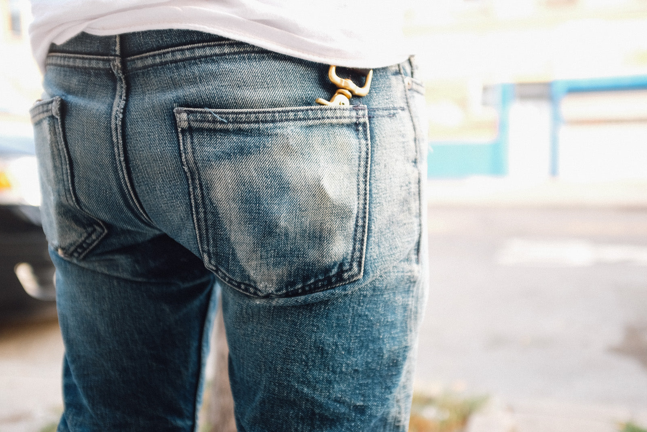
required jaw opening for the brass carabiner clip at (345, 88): 1.2 inches
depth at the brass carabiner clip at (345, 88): 24.5 inches
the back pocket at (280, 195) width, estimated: 6.2 inches
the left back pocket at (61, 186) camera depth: 26.7 inches
